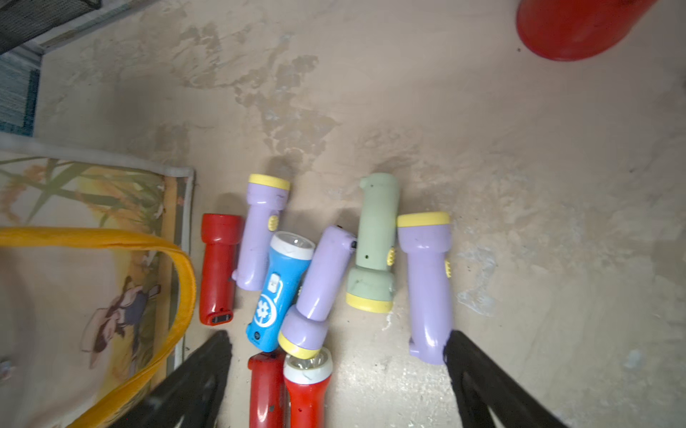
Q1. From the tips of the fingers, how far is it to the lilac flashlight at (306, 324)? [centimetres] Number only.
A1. 14.6

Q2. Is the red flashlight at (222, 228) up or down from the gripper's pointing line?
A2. down

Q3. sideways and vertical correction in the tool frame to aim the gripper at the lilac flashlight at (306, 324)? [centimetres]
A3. left 3.3, down 10.4

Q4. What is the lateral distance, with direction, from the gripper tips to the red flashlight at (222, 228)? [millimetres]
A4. left 134

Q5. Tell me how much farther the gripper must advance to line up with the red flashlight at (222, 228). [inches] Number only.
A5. 6.8

